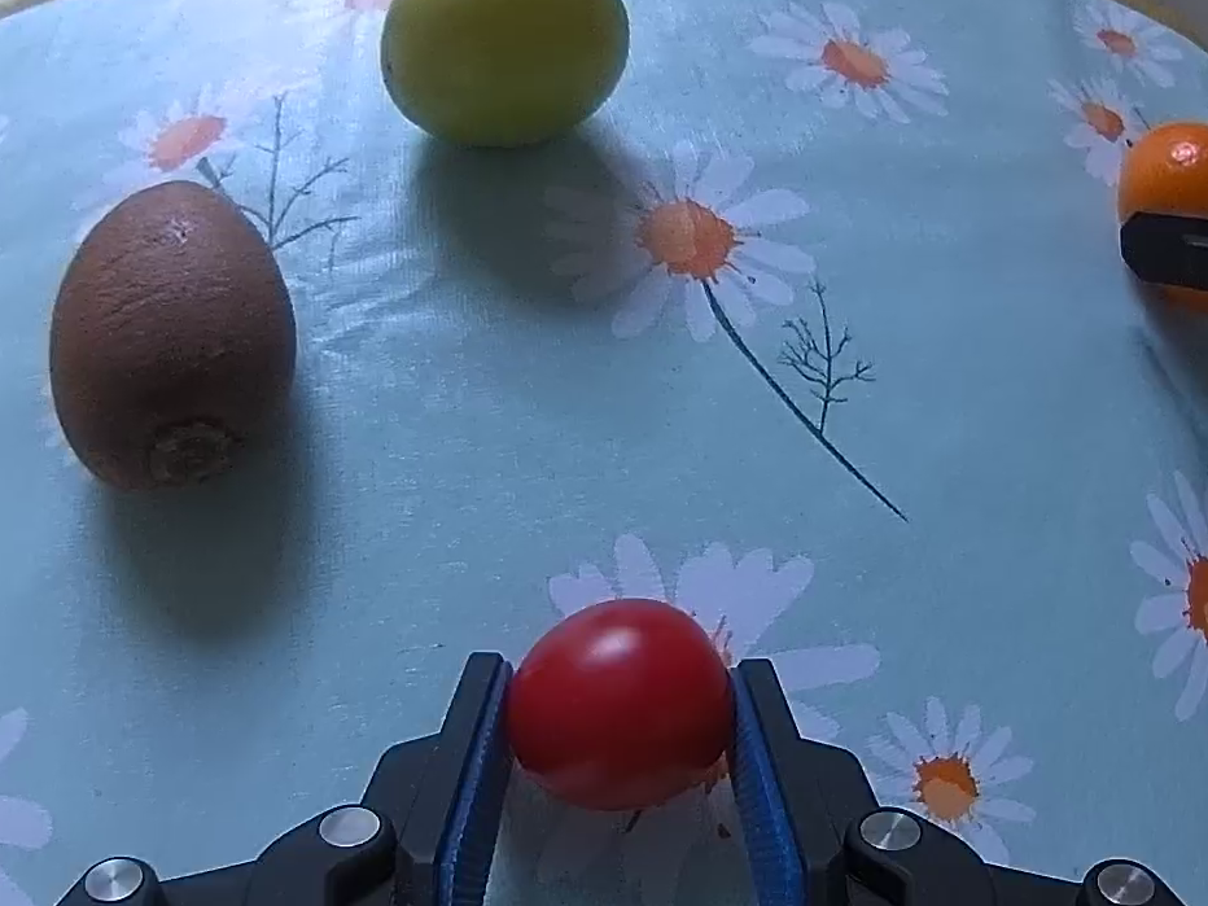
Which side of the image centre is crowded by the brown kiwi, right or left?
left

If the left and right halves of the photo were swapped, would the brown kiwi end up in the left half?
no

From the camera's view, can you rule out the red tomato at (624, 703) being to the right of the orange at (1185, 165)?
yes

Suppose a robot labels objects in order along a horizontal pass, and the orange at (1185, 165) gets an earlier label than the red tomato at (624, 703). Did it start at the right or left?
right

